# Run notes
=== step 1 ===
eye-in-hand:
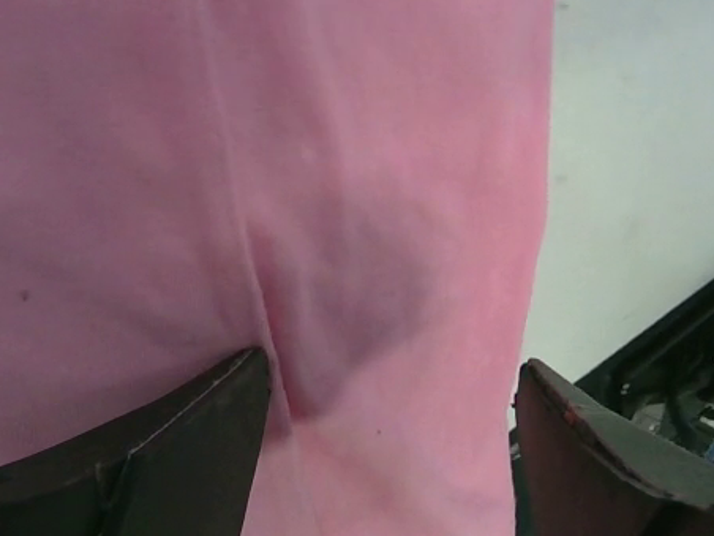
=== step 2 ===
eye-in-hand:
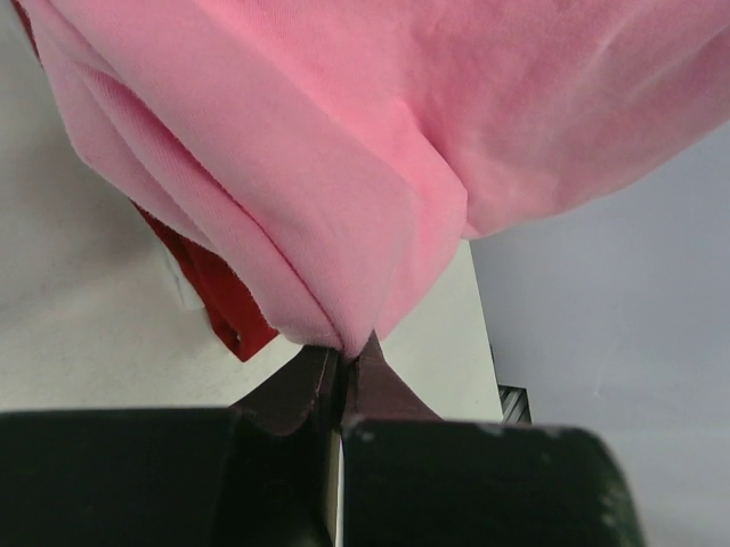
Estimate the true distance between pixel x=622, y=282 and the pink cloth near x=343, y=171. 46.9 centimetres
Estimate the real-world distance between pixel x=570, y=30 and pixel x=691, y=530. 69.9 centimetres
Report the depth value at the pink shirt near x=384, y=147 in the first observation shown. 16.1 centimetres
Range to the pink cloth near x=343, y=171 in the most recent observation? 11.9 centimetres
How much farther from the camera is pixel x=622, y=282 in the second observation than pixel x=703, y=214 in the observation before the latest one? 21.6 centimetres
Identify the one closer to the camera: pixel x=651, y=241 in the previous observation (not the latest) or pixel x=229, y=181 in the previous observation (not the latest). pixel x=229, y=181 in the previous observation (not the latest)
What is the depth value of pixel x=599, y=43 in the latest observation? 14.9 centimetres
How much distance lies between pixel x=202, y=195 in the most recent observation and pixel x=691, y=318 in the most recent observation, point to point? 52.5 centimetres
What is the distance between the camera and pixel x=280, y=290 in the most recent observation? 11.1 centimetres
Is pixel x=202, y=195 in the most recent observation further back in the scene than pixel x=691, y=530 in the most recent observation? no
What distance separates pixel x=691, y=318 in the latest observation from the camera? 46.2 centimetres
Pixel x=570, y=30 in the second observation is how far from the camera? 14.6 centimetres
